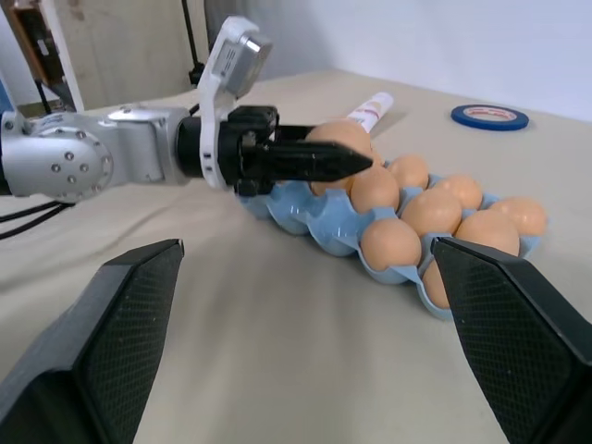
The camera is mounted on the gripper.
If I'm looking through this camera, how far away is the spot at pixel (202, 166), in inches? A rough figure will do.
That's 11 in.
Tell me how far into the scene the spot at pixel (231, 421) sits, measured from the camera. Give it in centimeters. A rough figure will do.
About 19 cm.
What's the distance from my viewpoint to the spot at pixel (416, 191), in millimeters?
That's 338 mm.
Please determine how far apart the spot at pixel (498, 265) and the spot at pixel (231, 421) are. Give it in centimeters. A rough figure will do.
Close to 17 cm.
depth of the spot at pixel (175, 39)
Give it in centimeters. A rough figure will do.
About 99 cm.
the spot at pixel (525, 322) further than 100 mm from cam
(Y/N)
N
